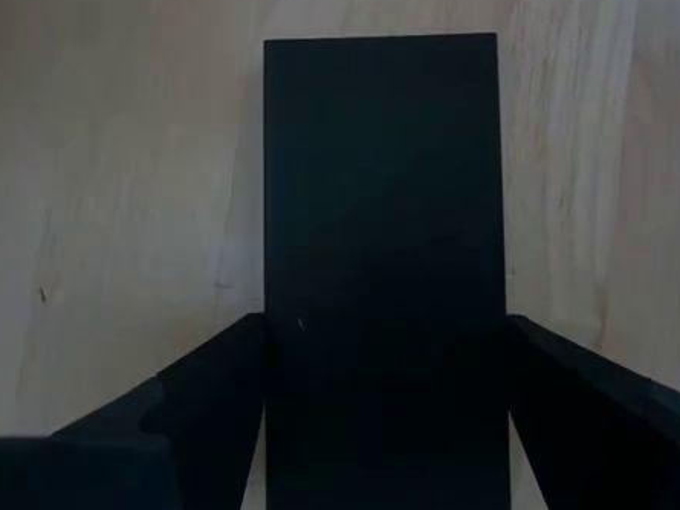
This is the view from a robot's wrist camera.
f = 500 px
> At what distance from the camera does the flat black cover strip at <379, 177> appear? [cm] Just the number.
9.5
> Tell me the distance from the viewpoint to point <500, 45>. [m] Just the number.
0.097
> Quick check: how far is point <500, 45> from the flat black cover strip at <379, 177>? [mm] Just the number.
36
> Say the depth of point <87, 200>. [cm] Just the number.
10.1
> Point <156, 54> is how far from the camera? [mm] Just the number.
99
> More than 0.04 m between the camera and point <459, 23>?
Yes
